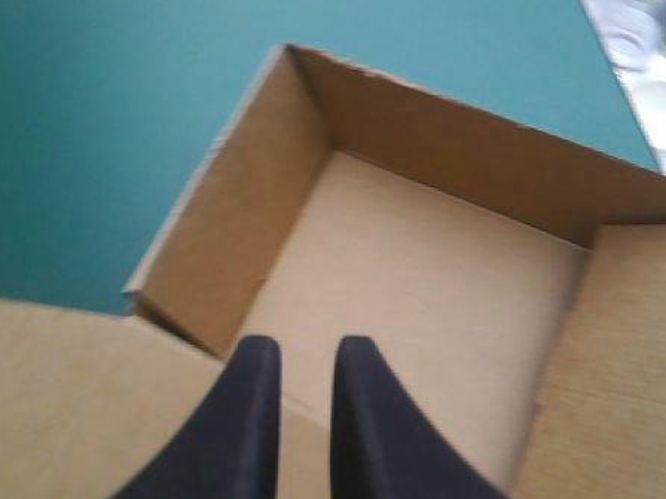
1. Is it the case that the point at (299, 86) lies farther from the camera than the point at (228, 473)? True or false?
True.
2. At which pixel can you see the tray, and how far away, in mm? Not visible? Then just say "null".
(418, 275), 482 millimeters
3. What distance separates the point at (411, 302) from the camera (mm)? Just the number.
475
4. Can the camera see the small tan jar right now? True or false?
False.
